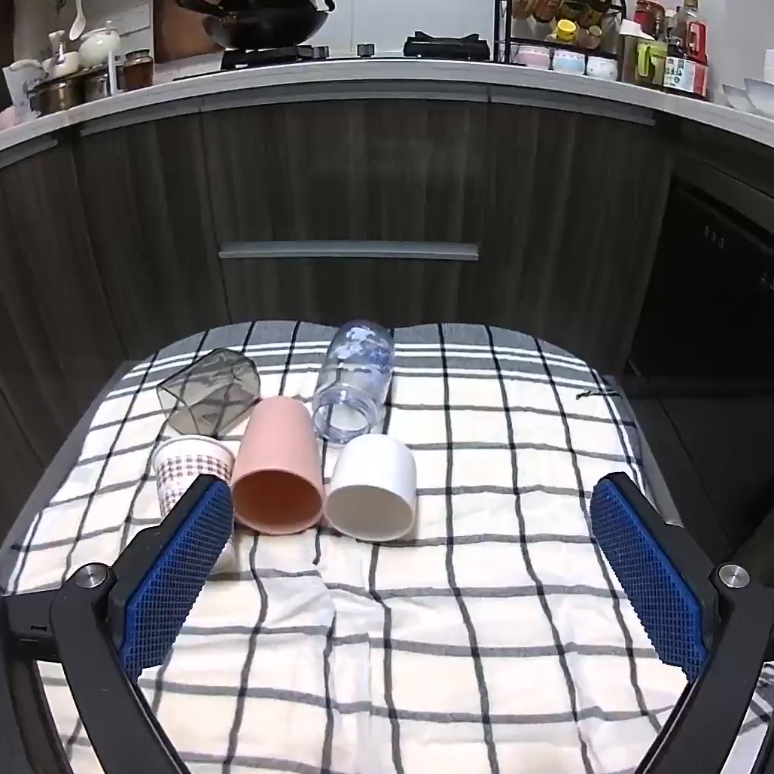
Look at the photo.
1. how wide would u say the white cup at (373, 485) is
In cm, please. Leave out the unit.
6.2
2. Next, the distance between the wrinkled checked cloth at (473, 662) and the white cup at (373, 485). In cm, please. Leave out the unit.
14.5
